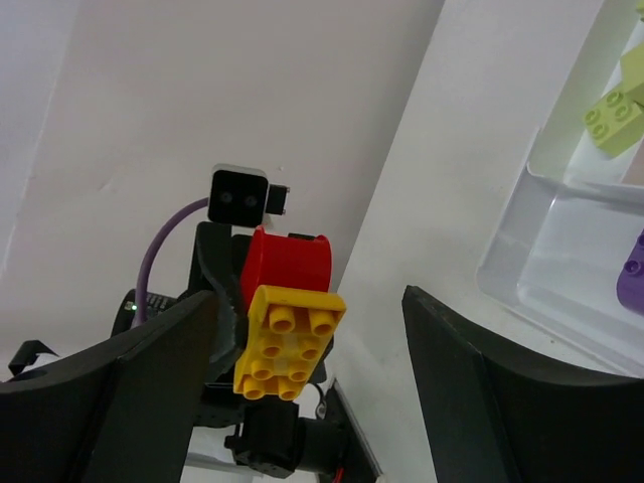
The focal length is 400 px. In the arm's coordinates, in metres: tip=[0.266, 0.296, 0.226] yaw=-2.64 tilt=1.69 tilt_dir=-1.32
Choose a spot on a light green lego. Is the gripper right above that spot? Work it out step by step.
Light green lego: pixel (616, 120)
Spot straight below the gripper: right of the image
Offset right in the image ≈ 0.104 m (measured in the arm's xy plane; from this camera angle, the point appears left of the landing spot)
Offset up in the image ≈ 0.145 m
Image right, in the arm's axes = (cos(yaw), sin(yaw)) = (cos(-2.64), sin(-2.64)) = (-0.877, -0.481)
Image up, in the arm's axes = (-sin(yaw), cos(yaw)) = (0.481, -0.877)
Move = offset right × image right + offset up × image up = 0.104 × (-0.877, -0.481) + 0.145 × (0.481, -0.877) = (-0.021, -0.177) m
New position = tip + move = (0.266, 0.296) + (-0.021, -0.177) = (0.245, 0.119) m
Length of the move = √((-0.021)² + (-0.177)²) = 0.178 m
Lined up (within 0.02 m)? 0.178 ≥ 0.02, so no
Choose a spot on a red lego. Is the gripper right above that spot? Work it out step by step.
Red lego: pixel (287, 262)
Spot straight below the gripper: right of the image
Offset right in the image ≈ -0.008 m
Offset up in the image ≈ 0.026 m
Image right, in the arm's axes = (cos(yaw), sin(yaw)) = (cos(-2.64), sin(-2.64)) = (-0.877, -0.481)
Image up, in the arm's axes = (-sin(yaw), cos(yaw)) = (0.481, -0.877)
Move = offset right × image right + offset up × image up = -0.008 × (-0.877, -0.481) + 0.026 × (0.481, -0.877) = (0.020, -0.019) m
New position = tip + move = (0.266, 0.296) + (0.020, -0.019) = (0.286, 0.277) m
Length of the move = √(0.020² + (-0.019)²) = 0.028 m
Lined up (within 0.02 m)? 0.028 ≥ 0.02, so no
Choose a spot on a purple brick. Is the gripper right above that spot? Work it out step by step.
Purple brick: pixel (627, 276)
Spot straight below the gripper: right of the image
Offset right in the image ≈ 0.039 m (measured in the arm's xy plane; from this camera angle, the point appears left of the landing spot)
Offset up in the image ≈ 0.062 m
Image right, in the arm's axes = (cos(yaw), sin(yaw)) = (cos(-2.64), sin(-2.64)) = (-0.877, -0.481)
Image up, in the arm's axes = (-sin(yaw), cos(yaw)) = (0.481, -0.877)
Move = offset right × image right + offset up × image up = 0.039 × (-0.877, -0.481) + 0.062 × (0.481, -0.877) = (-0.004, -0.073) m
New position = tip + move = (0.266, 0.296) + (-0.004, -0.073) = (0.262, 0.223) m
Length of the move = √((-0.004)² + (-0.073)²) = 0.073 m
Lined up (within 0.02 m)? 0.073 ≥ 0.02, so no
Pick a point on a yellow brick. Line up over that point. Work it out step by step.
Yellow brick: pixel (292, 321)
Spot straight below the gripper: right of the image
Offset right in the image ≈ -0.011 m
Offset up in the image ≈ -0.004 m
Image right, in the arm's axes = (cos(yaw), sin(yaw)) = (cos(-2.64), sin(-2.64)) = (-0.877, -0.481)
Image up, in the arm's axes = (-sin(yaw), cos(yaw)) = (0.481, -0.877)
Move = offset right × image right + offset up × image up = -0.011 × (-0.877, -0.481) + (-0.004) × (0.481, -0.877) = (0.008, 0.009) m
New position = tip + move = (0.266, 0.296) + (0.008, 0.009) = (0.274, 0.305) m
Length of the move = √(0.008² + 0.009²) = 0.012 m
Lined up to begin with (within 0.02 m)? 0.012 < 0.02, so yes
